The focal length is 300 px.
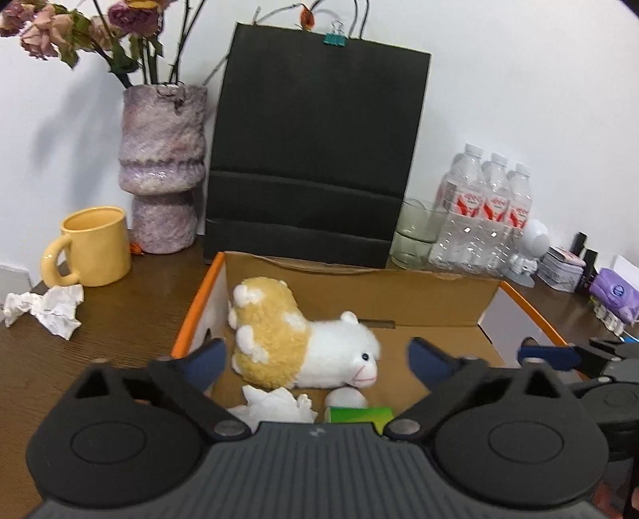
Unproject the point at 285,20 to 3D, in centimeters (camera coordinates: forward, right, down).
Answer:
(31.6, -4.7, -35.4)

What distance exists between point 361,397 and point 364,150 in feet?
0.919

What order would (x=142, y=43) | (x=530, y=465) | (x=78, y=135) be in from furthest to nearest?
(x=78, y=135), (x=142, y=43), (x=530, y=465)

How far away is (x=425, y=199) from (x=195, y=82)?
0.441 metres

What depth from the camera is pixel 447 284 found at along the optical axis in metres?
0.314

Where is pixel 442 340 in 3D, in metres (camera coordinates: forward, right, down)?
(0.318, 0.143, 0.084)

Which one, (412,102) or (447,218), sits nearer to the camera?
(412,102)

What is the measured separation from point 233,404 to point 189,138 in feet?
1.056

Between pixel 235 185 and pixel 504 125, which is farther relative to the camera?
pixel 504 125

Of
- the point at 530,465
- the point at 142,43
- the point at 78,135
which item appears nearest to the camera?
the point at 530,465

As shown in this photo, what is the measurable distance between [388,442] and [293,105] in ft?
1.174

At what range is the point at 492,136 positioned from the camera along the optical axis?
44.8 centimetres

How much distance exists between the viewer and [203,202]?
0.429m

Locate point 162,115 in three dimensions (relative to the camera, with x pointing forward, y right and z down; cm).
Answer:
(29.8, -19.3, -18.8)

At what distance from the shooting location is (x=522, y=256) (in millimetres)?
515

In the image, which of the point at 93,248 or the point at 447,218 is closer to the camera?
the point at 93,248

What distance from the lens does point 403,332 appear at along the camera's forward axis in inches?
12.70

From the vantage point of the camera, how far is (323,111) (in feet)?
1.075

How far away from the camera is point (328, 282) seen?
29.8 centimetres

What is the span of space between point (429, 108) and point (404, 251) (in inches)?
9.83

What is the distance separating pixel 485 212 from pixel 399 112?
0.253m

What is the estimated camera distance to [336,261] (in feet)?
1.345

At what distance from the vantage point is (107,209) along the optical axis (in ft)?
1.095
